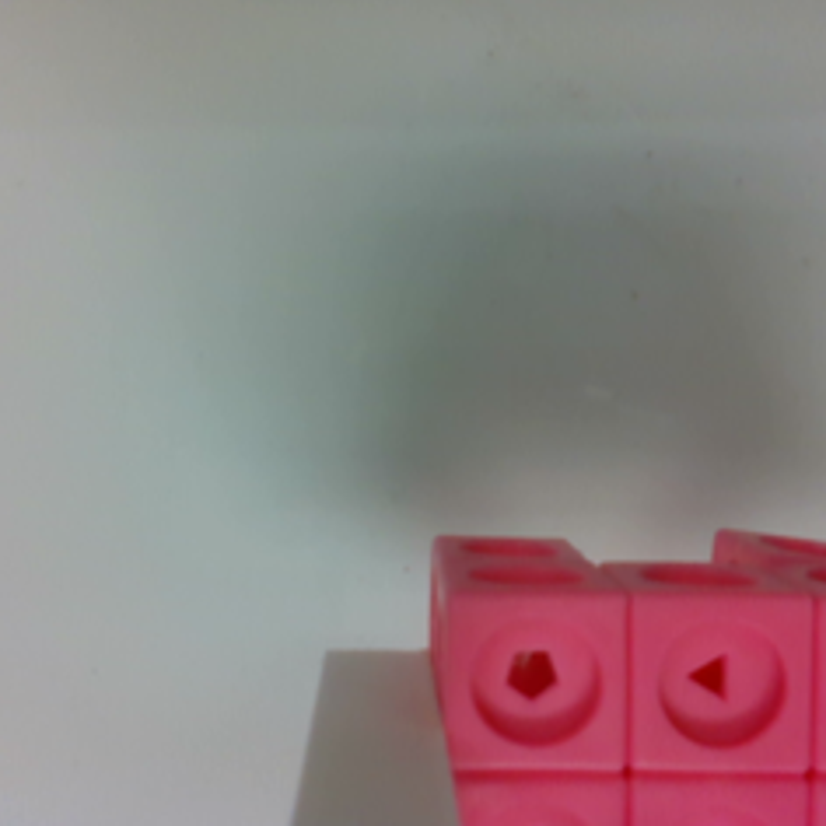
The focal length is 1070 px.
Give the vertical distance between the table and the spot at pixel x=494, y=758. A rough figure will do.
7cm

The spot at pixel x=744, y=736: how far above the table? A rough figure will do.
7cm

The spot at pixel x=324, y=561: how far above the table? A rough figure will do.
0cm

